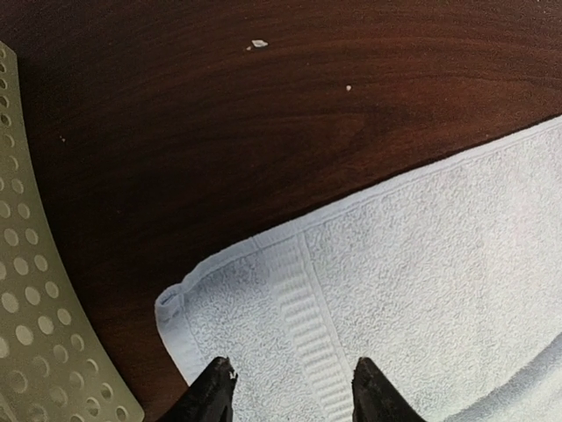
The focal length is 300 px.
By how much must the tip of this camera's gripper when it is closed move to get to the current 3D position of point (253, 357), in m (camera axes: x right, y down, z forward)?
(-0.019, 0.018, 0.047)

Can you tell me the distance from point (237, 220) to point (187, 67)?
89 mm

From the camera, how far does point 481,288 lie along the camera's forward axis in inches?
5.85

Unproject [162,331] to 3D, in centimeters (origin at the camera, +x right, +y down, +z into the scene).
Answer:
(-6.1, 5.4, 12.8)

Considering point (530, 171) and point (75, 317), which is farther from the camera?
point (530, 171)

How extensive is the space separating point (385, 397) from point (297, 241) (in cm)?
8.8

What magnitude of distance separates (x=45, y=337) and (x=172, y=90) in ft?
0.45

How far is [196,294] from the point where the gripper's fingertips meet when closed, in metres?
0.07

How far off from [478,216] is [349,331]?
0.325 feet

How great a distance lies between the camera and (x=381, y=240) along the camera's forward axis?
0.476 ft

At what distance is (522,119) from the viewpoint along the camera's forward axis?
15.3cm

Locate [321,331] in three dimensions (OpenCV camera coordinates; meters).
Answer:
(0.017, 0.057, 0.144)

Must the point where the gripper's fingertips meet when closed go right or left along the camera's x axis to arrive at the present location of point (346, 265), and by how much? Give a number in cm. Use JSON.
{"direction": "right", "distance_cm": 2.8}

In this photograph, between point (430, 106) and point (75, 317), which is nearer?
point (75, 317)

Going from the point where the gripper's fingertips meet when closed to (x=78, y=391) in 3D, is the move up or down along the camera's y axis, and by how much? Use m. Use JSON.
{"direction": "down", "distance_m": 0.025}

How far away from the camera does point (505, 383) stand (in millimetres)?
152

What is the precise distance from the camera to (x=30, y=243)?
0.359ft

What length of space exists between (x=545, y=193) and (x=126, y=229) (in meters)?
0.27

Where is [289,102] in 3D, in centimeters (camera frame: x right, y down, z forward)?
(0.0, -6.0, 14.4)

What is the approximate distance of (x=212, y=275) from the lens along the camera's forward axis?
14.0cm

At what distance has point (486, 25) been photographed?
15.2 cm

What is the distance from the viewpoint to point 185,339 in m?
0.14

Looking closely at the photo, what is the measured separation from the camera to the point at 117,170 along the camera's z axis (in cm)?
13.9

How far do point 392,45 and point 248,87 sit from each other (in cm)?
9.0
